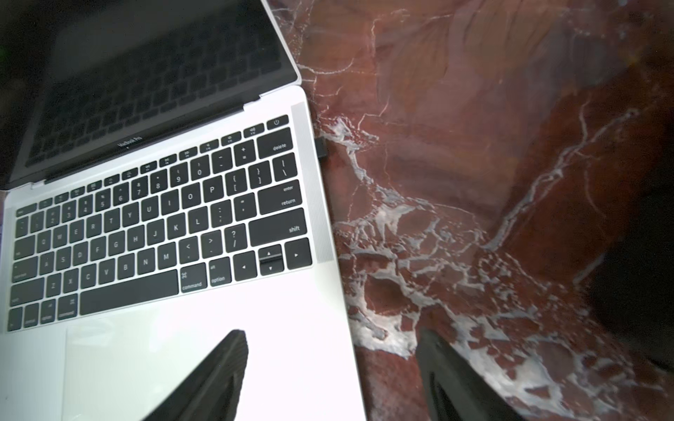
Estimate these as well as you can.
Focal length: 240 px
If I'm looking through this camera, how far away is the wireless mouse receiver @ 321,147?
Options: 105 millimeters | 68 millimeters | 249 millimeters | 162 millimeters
162 millimeters
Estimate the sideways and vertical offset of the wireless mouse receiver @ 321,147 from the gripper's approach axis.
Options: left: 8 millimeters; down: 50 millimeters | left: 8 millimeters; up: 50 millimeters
left: 8 millimeters; up: 50 millimeters
